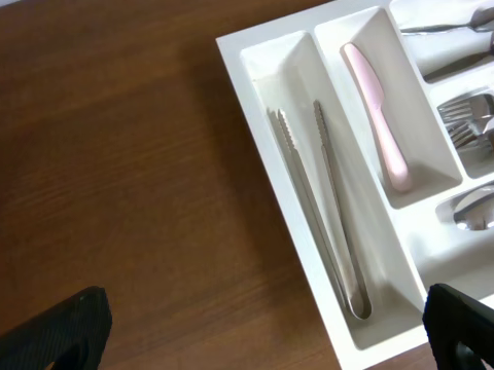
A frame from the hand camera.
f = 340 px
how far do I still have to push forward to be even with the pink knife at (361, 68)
32.2 cm
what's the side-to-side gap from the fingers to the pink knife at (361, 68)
10.3 cm to the right
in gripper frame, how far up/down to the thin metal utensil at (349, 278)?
16.3 cm down
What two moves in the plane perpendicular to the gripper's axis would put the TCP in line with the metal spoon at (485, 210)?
22.1 cm to the right and 10.0 cm down
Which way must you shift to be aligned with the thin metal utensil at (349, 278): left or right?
right
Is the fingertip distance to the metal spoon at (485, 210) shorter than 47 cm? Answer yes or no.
yes
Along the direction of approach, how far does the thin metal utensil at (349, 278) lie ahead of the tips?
19.4 cm
